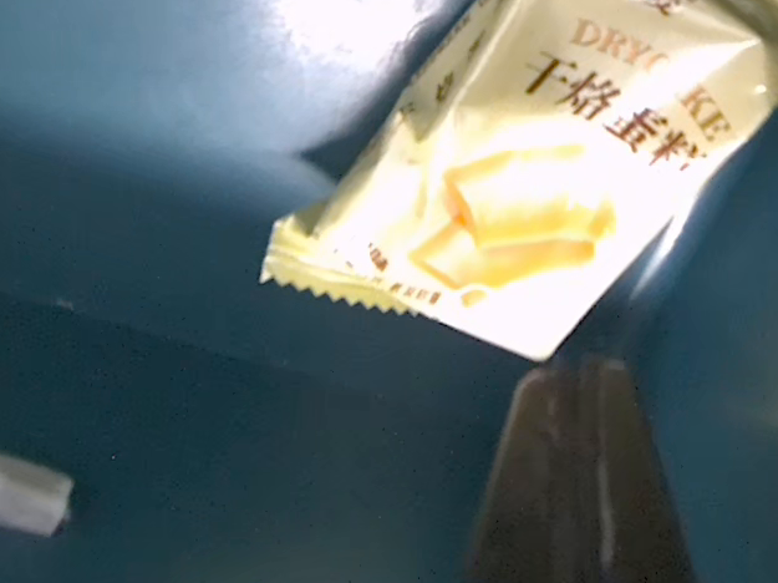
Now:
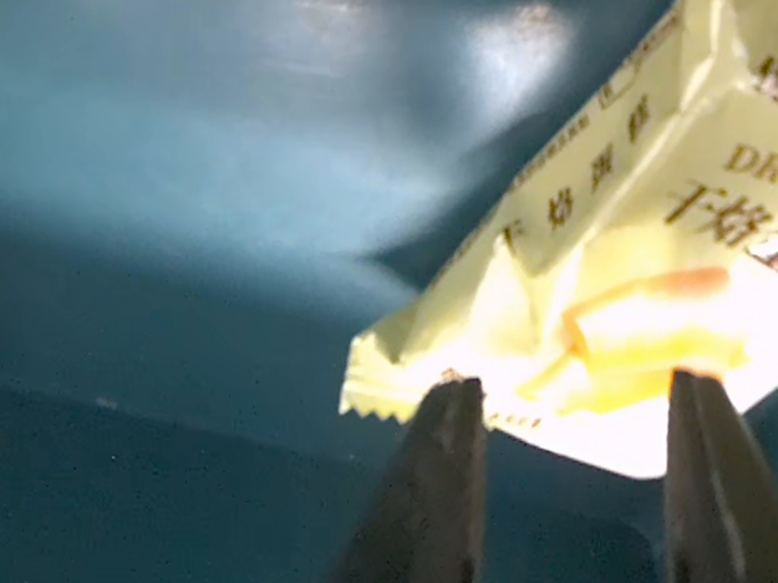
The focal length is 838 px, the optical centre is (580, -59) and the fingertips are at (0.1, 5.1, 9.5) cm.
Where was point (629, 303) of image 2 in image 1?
[505, 173]
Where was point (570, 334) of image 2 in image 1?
[454, 201]
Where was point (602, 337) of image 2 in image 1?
[484, 207]
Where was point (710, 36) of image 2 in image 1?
out of view
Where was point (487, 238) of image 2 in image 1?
[389, 122]
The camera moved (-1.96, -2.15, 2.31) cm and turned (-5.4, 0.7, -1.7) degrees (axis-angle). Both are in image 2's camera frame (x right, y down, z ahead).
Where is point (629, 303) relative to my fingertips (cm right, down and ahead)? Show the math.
Match in image 1: (505, 173)
Lens distortion: small
Corrected for the turn = (505, 173) rotated by (5.4, -0.7, 1.7) degrees = (491, 88)
Parallax in y = 88 - 303 = -215 px
Pixels from centre = 88 - (-59) = 147 px
Depth = (focal length · move down - pixels from centre · move ahead) / parallax = (838 · (-2.15) - 147 · 2.31) / (-215) = (-1801.7 - 339.57) / (-215) = -2141.27 / (-215) = 10.0 cm
Right of the camera ≈ 0.6 cm
Down from the camera ≈ 4.0 cm
From the fingertips = (right, down, depth) - fingertips = (0.6, 4.0, 10.0) - (0.1, 5.1, 9.5) = (0.5, -1.1, 0.5) cm
Between the fingers? maybe
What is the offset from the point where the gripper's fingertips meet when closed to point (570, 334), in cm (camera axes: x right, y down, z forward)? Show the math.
Match in image 1: (454, 201)
Lens distortion: small
Corrected for the turn = (454, 201) rotated by (5.4, -0.7, 1.7) degrees = (440, 113)
Parallax in y = 113 - 334 = -221 px
Pixels from centre = 113 - (-59) = 172 px
Depth = (focal length · move down - pixels from centre · move ahead) / parallax = (838 · (-2.15) - 172 · 2.31) / (-221) = (-1801.7 - 397.32) / (-221) = -2199.02 / (-221) = 10.0 cm
Right of the camera ≈ -0.1 cm
Down from the camera ≈ 4.3 cm
From the fingertips = (right, down, depth) - fingertips = (-0.1, 4.3, 10.0) - (0.1, 5.1, 9.5) = (-0.2, -0.8, 0.5) cm
Between the fingers? maybe
